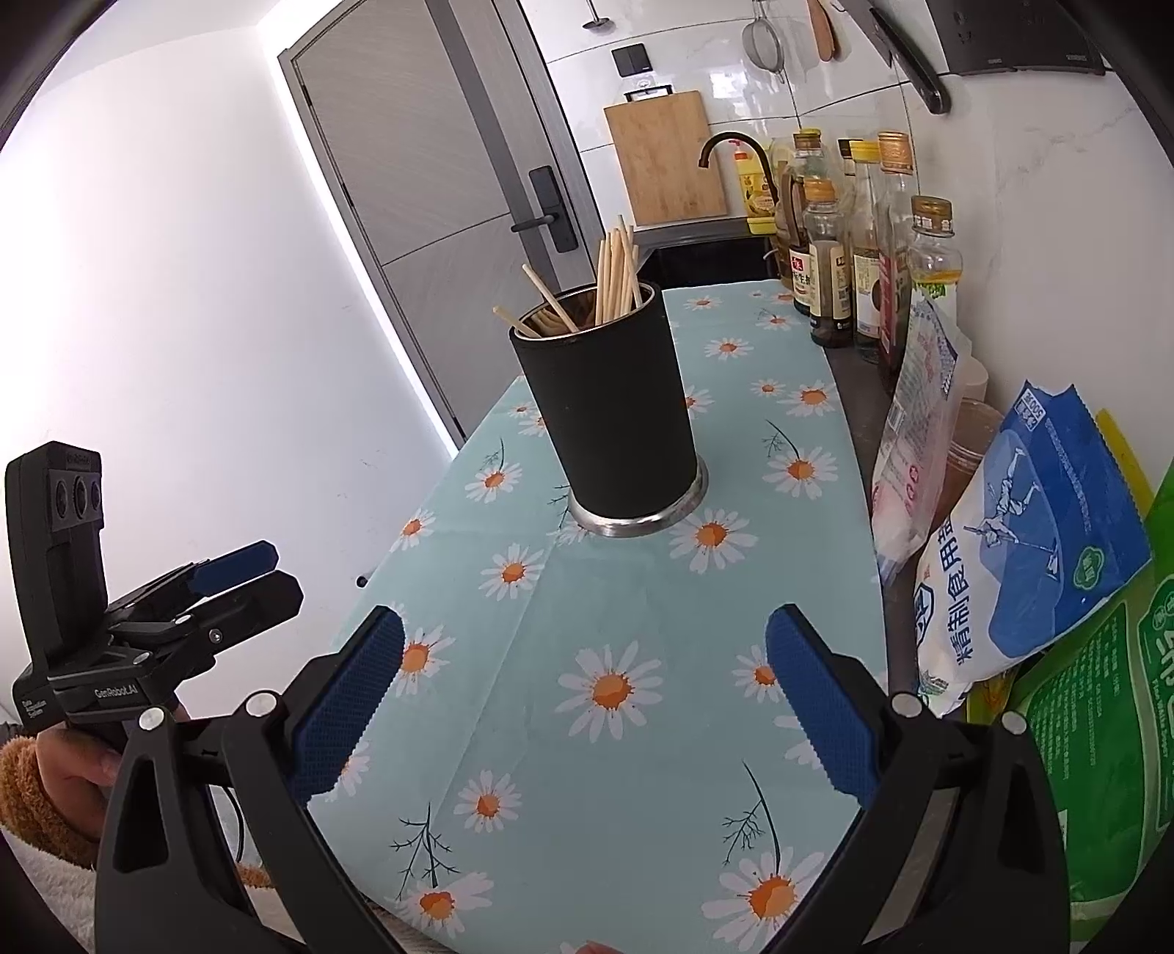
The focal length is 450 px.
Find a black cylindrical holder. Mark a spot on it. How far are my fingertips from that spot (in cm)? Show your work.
Where the fingertips would meet: pixel (586, 611), depth: about 12.9 cm
Black cylindrical holder: pixel (609, 392), depth: about 27.3 cm
Forward = object depth - fingertip depth = 27.3 - 12.9 = 14.4 cm
Right of the fingertips: about 1.5 cm
Down from the fingertips: about -9.5 cm
Straight-line distance = sqrt(forward^2 + right^2 + down^2) = sqrt(14.4^2 + 1.5^2 + (-9.5)^2) = 17.3 cm
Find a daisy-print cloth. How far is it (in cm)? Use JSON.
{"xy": [585, 753], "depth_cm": 22.3}
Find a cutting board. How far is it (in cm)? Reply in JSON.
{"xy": [658, 133], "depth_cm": 87.3}
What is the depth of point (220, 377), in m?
1.008
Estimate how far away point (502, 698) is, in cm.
26.5
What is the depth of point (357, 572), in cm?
152.4
